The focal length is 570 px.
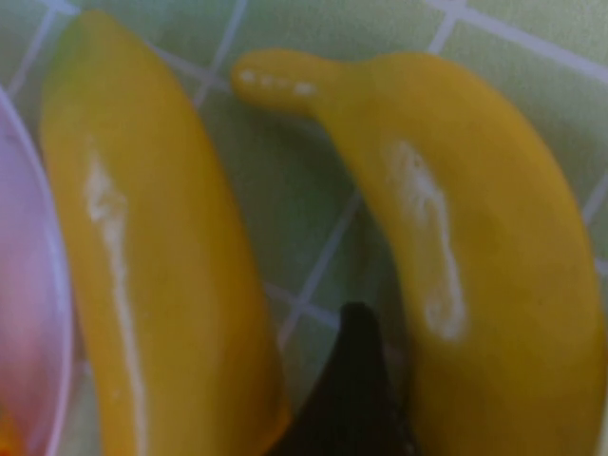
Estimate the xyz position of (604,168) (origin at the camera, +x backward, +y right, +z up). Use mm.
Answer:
(-143, 74, 18)

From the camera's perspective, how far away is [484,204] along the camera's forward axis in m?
0.108

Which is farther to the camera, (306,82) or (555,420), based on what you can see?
(306,82)

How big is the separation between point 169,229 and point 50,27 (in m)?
0.086

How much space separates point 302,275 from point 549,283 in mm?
65

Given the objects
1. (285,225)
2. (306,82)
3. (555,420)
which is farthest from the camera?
(285,225)

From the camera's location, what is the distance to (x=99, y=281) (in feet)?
0.400

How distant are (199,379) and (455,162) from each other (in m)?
0.066

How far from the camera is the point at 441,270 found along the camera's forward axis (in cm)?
11.0

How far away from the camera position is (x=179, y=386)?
11.7 centimetres

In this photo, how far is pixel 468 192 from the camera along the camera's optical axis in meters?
0.108

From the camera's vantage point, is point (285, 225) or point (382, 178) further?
point (285, 225)

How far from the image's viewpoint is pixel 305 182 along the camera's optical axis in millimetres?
154

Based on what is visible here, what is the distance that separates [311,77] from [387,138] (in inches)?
1.12

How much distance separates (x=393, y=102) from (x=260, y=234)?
5.6 cm

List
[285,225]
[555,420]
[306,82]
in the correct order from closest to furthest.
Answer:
[555,420]
[306,82]
[285,225]

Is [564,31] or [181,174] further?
[564,31]

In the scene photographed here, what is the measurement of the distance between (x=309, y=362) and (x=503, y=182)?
7.1cm

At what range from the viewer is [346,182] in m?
0.152

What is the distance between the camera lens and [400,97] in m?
0.114

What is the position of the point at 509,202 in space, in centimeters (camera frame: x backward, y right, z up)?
(-10.8, 3.9, 0.7)

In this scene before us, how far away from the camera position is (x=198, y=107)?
160 mm

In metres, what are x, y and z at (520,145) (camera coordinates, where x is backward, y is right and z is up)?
(-0.111, 0.042, 0.018)
